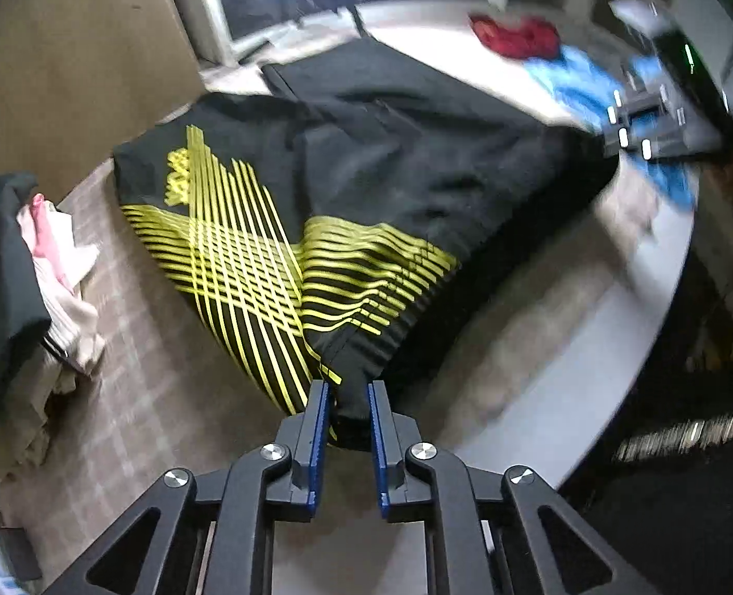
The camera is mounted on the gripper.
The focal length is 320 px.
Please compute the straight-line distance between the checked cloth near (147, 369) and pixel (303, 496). 18.6 centimetres.
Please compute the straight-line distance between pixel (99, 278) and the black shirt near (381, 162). 27.8 centimetres.
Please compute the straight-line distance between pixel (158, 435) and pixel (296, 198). 19.8 centimetres.
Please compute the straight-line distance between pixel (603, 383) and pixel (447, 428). 11.9 centimetres.
